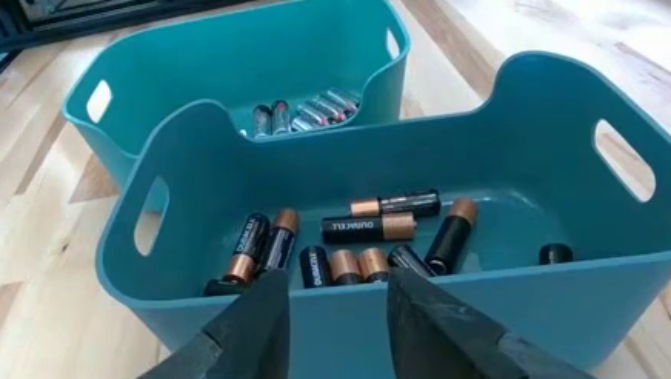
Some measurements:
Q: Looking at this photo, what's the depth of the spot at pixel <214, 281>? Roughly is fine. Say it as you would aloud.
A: twenty-five centimetres
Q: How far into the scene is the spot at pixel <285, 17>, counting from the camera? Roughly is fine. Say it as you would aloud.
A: thirty-eight centimetres
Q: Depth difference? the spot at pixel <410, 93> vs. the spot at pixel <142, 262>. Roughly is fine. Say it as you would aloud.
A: twenty centimetres
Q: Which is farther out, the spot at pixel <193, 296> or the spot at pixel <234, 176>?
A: the spot at pixel <234, 176>
